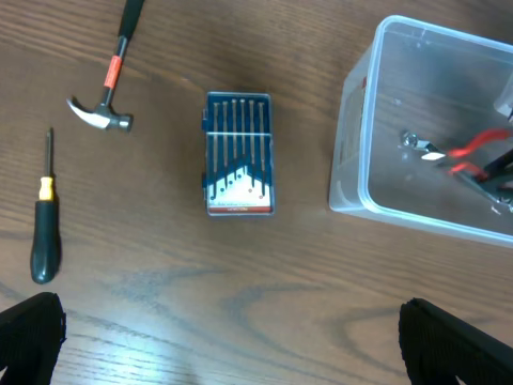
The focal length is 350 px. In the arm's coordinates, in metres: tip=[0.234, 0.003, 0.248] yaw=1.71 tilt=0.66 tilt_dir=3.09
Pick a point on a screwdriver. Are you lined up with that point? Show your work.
Screwdriver: at (46, 226)
Spot straight below the gripper: (192, 274)
Offset right in the picture: about -0.138 m
Offset up in the picture: about 0.045 m
Picture right, in the arm's axes = (cos(yaw), sin(yaw)) = (cos(1.71), sin(1.71)) = (-0.139, 0.990)
Picture up, in the arm's axes = (-sin(yaw), cos(yaw)) = (-0.990, -0.139)
Move = offset right * picture right + offset up * picture up = -0.138 * (-0.139, 0.990) + 0.045 * (-0.990, -0.139) = (-0.025, -0.143) m
Target = tip + move = (0.234, 0.003) + (-0.025, -0.143) = (0.209, -0.140) m
Length of the move = sqrt((-0.025)^2 + (-0.143)^2) = 0.145 m
Lined up (within 0.02 m)? 0.145 >= 0.02, so no
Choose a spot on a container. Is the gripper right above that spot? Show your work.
Container: at (429, 78)
Spot straight below the gripper: (192, 274)
Offset right in the picture: about 0.259 m
Offset up in the picture: about 0.218 m
Picture right, in the arm's axes = (cos(yaw), sin(yaw)) = (cos(1.71), sin(1.71)) = (-0.139, 0.990)
Picture up, in the arm's axes = (-sin(yaw), cos(yaw)) = (-0.990, -0.139)
Move = offset right * picture right + offset up * picture up = 0.259 * (-0.139, 0.990) + 0.218 * (-0.990, -0.139) = (-0.252, 0.226) m
Target = tip + move = (0.234, 0.003) + (-0.252, 0.226) = (-0.018, 0.229) m
Length of the move = sqrt((-0.252)^2 + 0.226^2) = 0.338 m
Lined up (within 0.02 m)? 0.338 >= 0.02, so no
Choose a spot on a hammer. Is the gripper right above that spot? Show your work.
Hammer: at (100, 118)
Spot straight below the gripper: (192, 274)
Offset right in the picture: about -0.098 m
Offset up in the picture: about 0.155 m
Picture right, in the arm's axes = (cos(yaw), sin(yaw)) = (cos(1.71), sin(1.71)) = (-0.139, 0.990)
Picture up, in the arm's axes = (-sin(yaw), cos(yaw)) = (-0.990, -0.139)
Move = offset right * picture right + offset up * picture up = -0.098 * (-0.139, 0.990) + 0.155 * (-0.990, -0.139) = (-0.140, -0.119) m
Target = tip + move = (0.234, 0.003) + (-0.140, -0.119) = (0.094, -0.116) m
Length of the move = sqrt((-0.140)^2 + (-0.119)^2) = 0.184 m
Lined up (within 0.02 m)? 0.184 >= 0.02, so no
